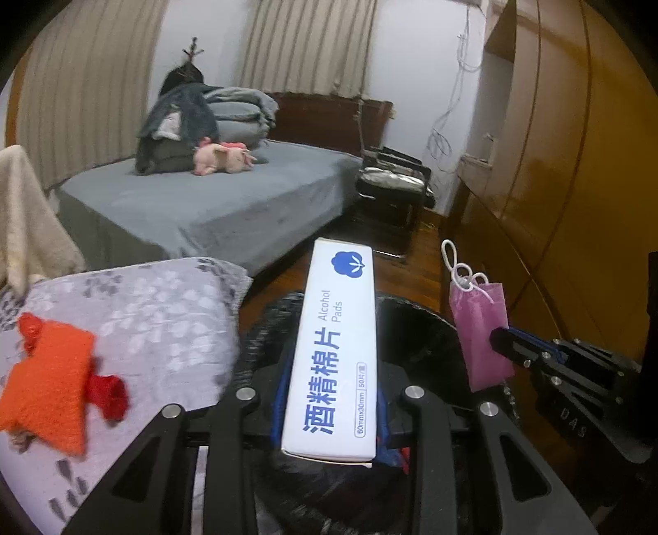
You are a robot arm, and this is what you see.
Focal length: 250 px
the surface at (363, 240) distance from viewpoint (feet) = 6
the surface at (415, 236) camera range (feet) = 6
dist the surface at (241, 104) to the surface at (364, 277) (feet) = 5
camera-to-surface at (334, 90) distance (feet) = 6
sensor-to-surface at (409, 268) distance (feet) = 5
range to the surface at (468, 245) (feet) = 4
